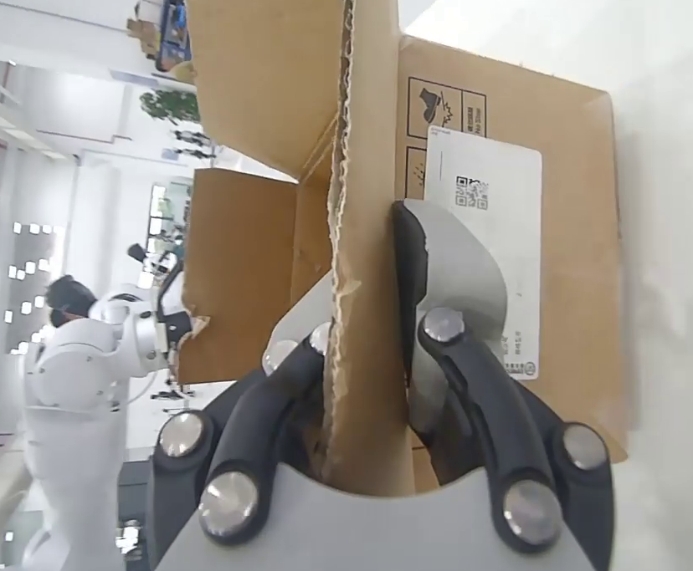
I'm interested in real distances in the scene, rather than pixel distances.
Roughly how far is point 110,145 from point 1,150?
5.278ft

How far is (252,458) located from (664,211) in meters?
0.275

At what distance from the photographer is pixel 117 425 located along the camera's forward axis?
540 mm

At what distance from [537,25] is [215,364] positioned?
44.7 cm

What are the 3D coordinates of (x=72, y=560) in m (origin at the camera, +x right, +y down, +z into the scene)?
(-0.355, 0.356, 0.569)

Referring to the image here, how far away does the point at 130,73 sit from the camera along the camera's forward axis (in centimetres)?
490.4

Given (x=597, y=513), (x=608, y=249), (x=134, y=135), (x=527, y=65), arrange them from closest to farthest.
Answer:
(x=597, y=513) → (x=608, y=249) → (x=527, y=65) → (x=134, y=135)

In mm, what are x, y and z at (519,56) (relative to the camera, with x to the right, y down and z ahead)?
(160, -216, 334)

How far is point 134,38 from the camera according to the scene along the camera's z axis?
4.789 m

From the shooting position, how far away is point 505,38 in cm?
34.9

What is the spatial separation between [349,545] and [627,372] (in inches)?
10.60

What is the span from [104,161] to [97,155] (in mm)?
138

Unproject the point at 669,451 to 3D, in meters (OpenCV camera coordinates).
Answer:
(0.194, 0.103, 0.227)

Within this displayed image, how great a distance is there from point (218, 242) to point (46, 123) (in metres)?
7.787

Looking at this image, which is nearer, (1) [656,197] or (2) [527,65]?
(1) [656,197]

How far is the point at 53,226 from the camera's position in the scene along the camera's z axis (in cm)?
670.9

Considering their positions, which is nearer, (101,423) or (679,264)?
(679,264)

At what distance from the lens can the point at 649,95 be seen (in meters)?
0.225

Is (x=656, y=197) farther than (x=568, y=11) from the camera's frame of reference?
No

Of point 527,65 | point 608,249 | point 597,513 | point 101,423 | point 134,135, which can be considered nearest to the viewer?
point 597,513

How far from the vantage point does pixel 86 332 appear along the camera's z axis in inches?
19.97

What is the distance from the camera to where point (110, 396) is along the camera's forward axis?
512mm

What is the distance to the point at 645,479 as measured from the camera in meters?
0.241
